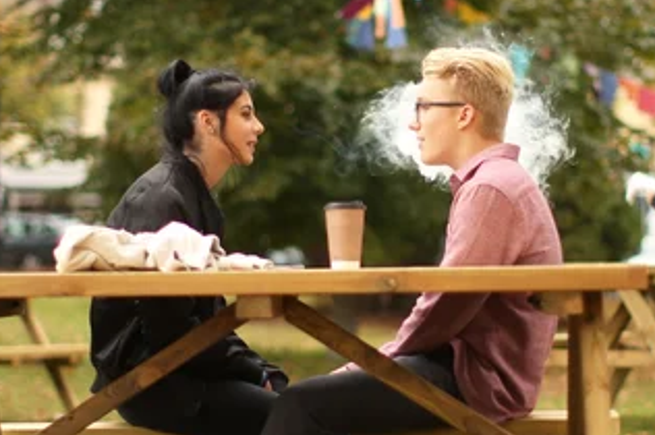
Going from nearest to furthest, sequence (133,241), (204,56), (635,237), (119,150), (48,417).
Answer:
1. (133,241)
2. (48,417)
3. (204,56)
4. (119,150)
5. (635,237)

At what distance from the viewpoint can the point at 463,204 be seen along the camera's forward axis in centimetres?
397

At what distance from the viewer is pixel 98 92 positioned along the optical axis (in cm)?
5811

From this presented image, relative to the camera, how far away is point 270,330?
2064cm

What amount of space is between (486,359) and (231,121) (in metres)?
1.09

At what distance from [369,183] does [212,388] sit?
11327 millimetres

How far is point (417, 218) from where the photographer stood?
643 inches

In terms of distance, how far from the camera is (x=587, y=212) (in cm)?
2060

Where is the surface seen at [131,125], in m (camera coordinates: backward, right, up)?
(-14.11, -1.81, 0.85)

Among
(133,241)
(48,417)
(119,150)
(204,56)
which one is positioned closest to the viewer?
(133,241)

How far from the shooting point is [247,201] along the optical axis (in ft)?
47.1

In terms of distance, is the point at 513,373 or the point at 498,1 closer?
the point at 513,373

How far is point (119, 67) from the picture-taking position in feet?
47.9

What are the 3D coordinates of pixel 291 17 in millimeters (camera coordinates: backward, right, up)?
(-13598, -323, 1788)

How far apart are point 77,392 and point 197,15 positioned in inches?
140

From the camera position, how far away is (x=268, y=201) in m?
14.6

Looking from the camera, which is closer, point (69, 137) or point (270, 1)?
point (270, 1)

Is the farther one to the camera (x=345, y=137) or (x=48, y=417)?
(x=345, y=137)

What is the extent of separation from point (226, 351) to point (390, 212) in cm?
1194

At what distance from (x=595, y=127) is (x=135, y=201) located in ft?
41.4

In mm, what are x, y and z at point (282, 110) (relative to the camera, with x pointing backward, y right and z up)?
(-13755, -402, 965)

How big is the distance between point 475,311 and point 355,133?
9820mm

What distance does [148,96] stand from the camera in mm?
14145
